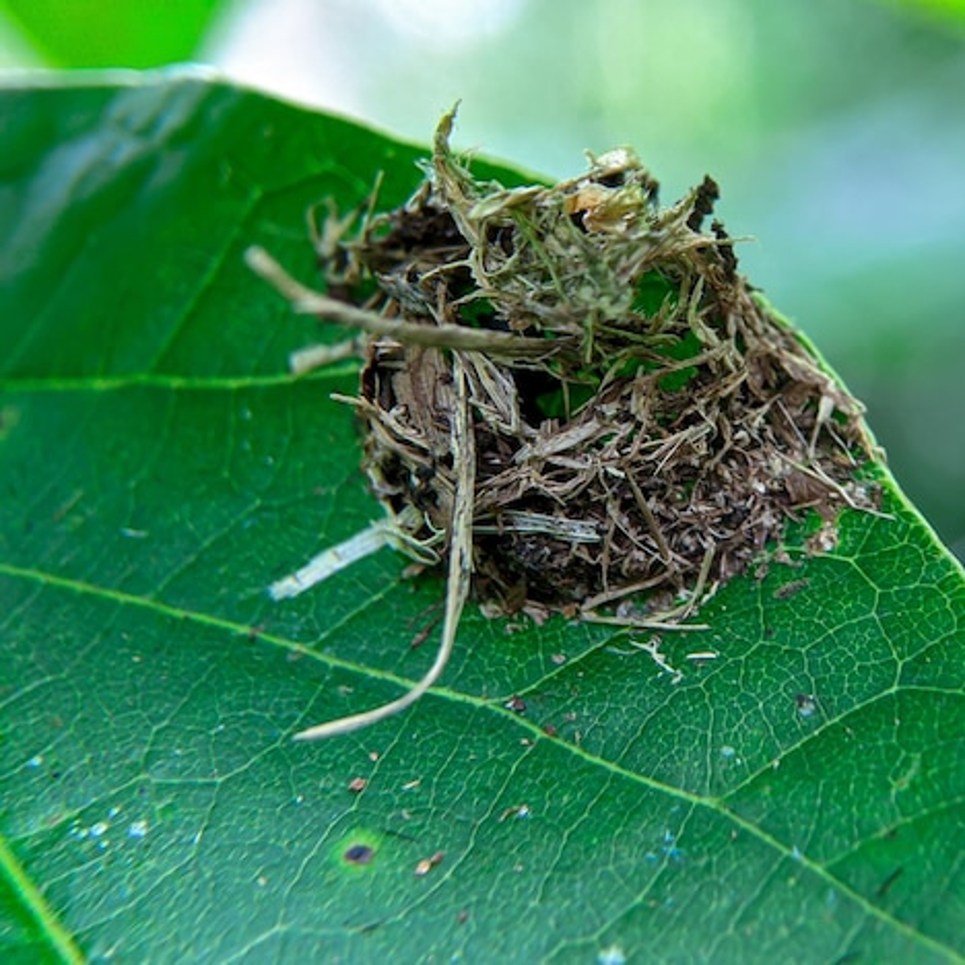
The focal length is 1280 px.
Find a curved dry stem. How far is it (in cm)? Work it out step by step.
Position in the image: (456, 574)
Edges: (382, 718), (460, 363)
Size in the image = √((460 - 382)² + (718 - 363)²) = 363 px
Real size ≈ 1.6 cm
Distance = focal length × real size / size in the image = 1280 × 1.6 / 363 = 5.6 cm
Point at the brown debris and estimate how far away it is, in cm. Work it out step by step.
Position in the image: (576, 398)
Edges: (254, 250), (829, 535)
Size in the image = √((829 - 254)² + (535 - 250)²) = 642 px
Real size ≈ 2.9 cm
Distance = focal length × real size / size in the image = 1280 × 2.9 / 642 = 5.8 cm
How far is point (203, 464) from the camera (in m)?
0.07
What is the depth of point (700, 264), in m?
0.06
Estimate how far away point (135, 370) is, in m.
0.07
